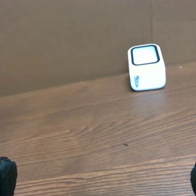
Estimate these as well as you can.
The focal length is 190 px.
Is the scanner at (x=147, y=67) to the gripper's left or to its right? Right.
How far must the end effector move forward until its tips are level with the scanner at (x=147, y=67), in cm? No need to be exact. 39 cm.
